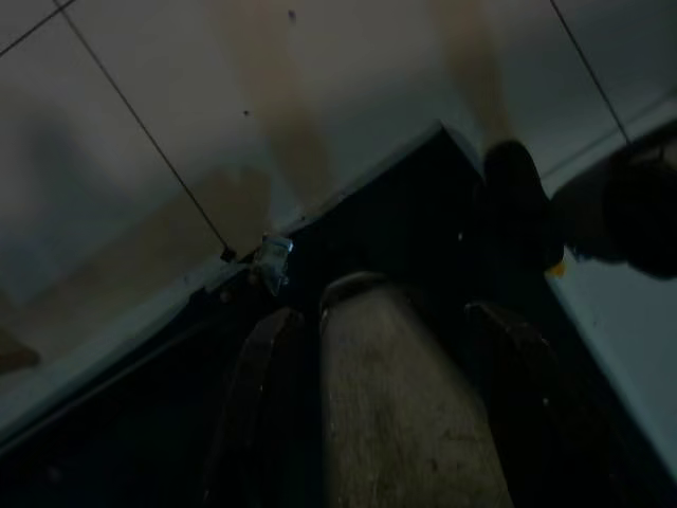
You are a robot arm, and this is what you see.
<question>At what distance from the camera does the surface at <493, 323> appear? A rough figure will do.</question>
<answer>10 centimetres</answer>
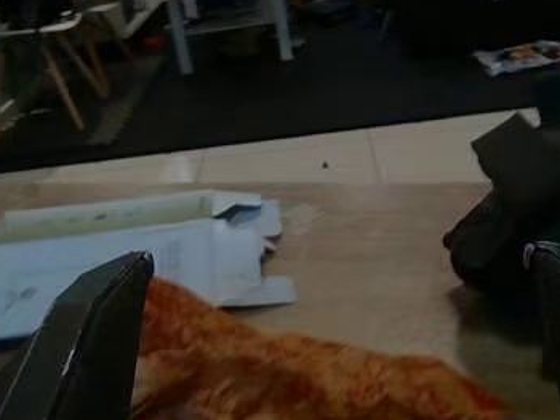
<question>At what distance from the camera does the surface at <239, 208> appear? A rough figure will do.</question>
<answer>33 centimetres</answer>
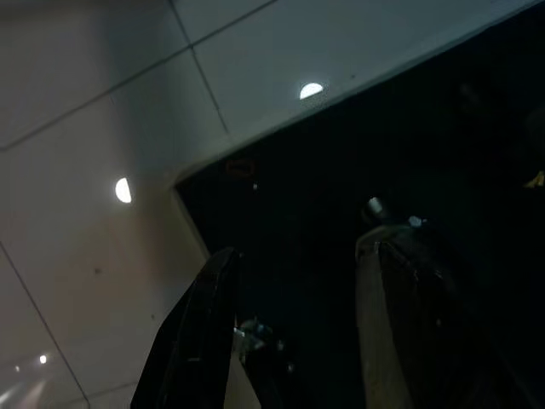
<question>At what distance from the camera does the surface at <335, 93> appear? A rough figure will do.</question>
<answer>56 centimetres</answer>
